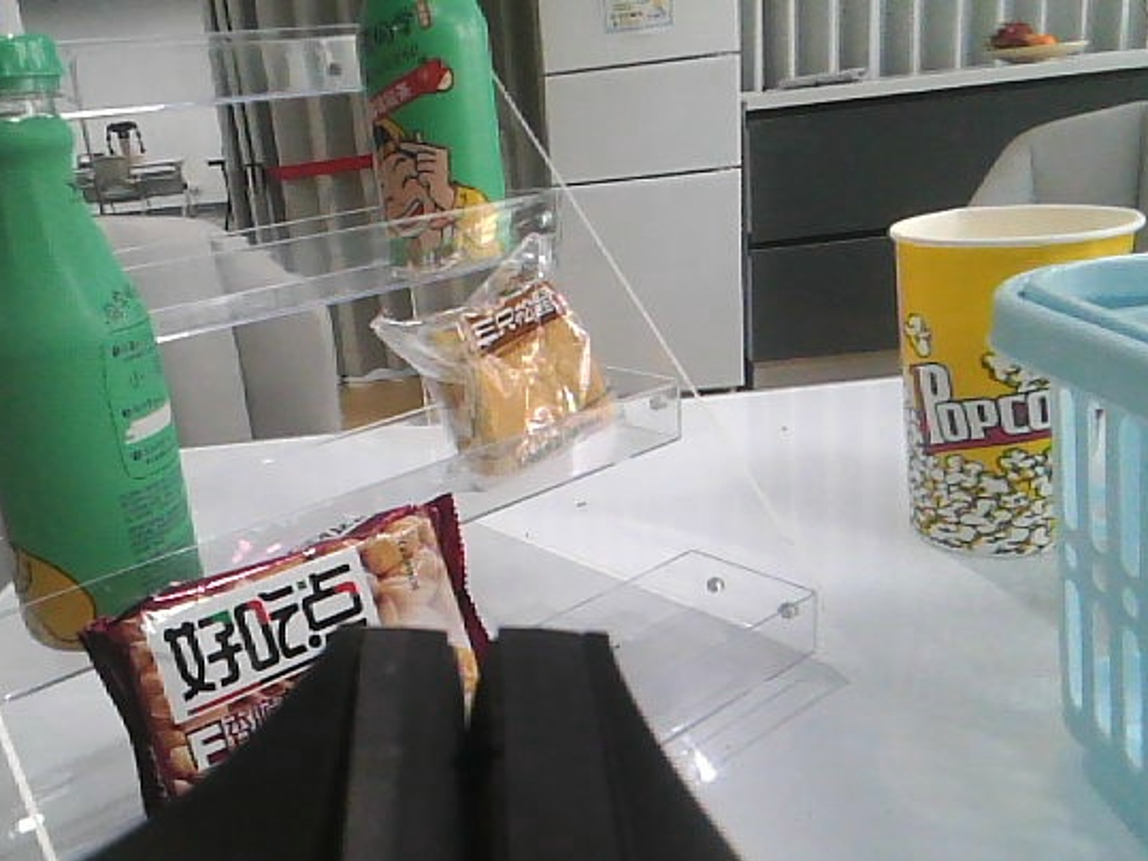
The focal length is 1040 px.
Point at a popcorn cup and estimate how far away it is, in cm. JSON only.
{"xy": [978, 435], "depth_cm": 55.8}
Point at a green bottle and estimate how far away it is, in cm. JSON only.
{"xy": [52, 331], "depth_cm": 33.9}
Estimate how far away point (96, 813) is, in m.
0.45
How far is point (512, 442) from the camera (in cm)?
47.7
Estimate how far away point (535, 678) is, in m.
0.10
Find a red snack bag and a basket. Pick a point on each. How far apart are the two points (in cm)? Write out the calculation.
Red snack bag: pixel (199, 661), depth ≈ 34.2 cm
Basket: pixel (1074, 320), depth ≈ 31.8 cm
Gap in the image plane ≈ 29.1 cm
Depth gap = 34.2 - 31.8 = 2.4 cm
Total distance = √(gap in the image plane² + depth gap²) = √(29.1² + 2.4²) = 29.2 cm
